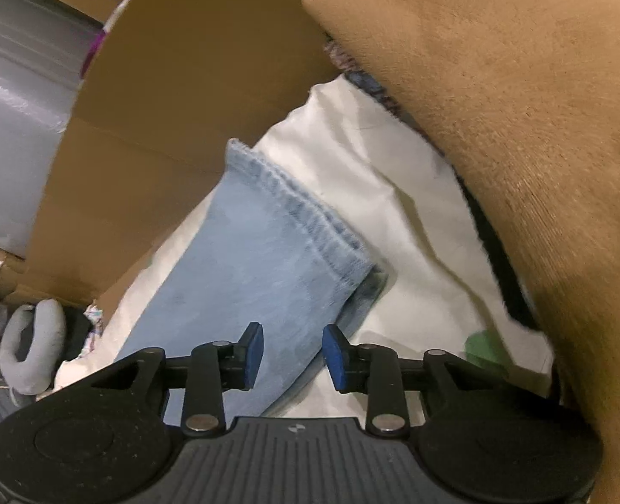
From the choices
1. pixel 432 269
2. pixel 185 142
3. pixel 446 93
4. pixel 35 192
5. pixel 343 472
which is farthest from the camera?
pixel 35 192

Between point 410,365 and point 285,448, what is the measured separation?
0.167 feet

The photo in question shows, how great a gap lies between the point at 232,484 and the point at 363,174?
0.186 metres

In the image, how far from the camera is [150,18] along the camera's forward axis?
0.182 meters

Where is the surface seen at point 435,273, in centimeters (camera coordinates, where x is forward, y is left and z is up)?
(15.2, -6.4, -1.1)

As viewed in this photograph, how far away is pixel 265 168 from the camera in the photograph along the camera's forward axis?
0.866 ft

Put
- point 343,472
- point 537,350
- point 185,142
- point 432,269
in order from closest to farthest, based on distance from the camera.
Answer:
point 343,472
point 537,350
point 432,269
point 185,142

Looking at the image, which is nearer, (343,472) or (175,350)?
(343,472)

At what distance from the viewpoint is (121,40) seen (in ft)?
0.627

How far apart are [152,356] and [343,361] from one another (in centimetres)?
5.7

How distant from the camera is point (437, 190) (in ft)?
0.543

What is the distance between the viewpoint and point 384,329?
17.0 centimetres

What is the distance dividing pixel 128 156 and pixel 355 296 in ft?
1.049

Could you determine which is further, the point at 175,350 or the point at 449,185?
the point at 175,350

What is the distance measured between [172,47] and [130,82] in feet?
0.185

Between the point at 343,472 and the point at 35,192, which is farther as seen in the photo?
the point at 35,192

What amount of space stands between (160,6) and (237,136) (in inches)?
6.64

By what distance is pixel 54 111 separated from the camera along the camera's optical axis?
32.9cm

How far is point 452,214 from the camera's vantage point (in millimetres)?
155

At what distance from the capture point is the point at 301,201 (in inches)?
8.68

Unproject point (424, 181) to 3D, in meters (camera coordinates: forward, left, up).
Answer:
(0.173, -0.067, 0.041)

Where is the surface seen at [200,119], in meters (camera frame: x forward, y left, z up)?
(0.294, 0.112, 0.138)

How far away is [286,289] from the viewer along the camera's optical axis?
20.7 cm
